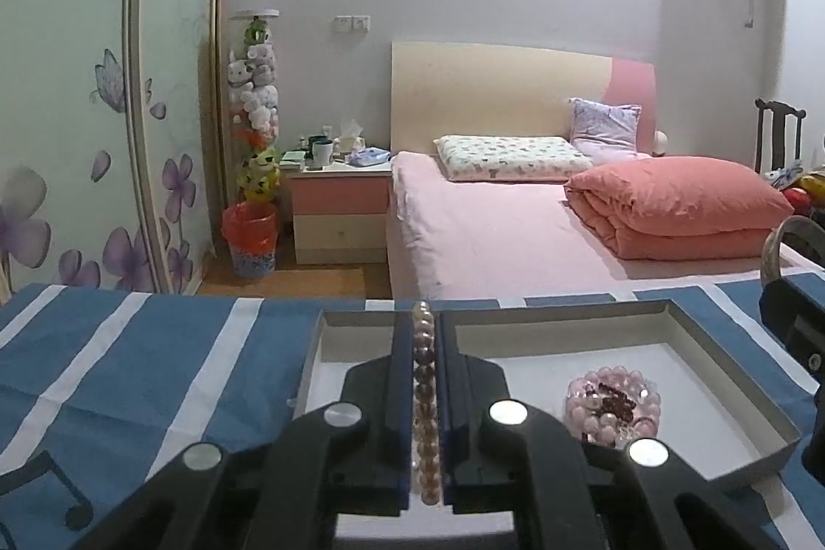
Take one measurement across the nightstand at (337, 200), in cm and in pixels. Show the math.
Actual span ≈ 46.9 cm
Edges: (336, 162), (339, 262)
Apparent span = √((339 - 336)² + (262 - 162)²) = 100 px
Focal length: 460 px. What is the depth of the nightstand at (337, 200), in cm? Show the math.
Depth = focal length · actual span / apparent span = 460 · 46.9 / 100 = 215.7 cm
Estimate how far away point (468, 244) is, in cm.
132.7
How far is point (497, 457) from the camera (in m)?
0.071
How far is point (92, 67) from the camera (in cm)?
99.6
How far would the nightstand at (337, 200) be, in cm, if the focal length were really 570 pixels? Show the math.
Depth = focal length · actual span / apparent span = 570 · 46.9 / 100 = 267.3 cm
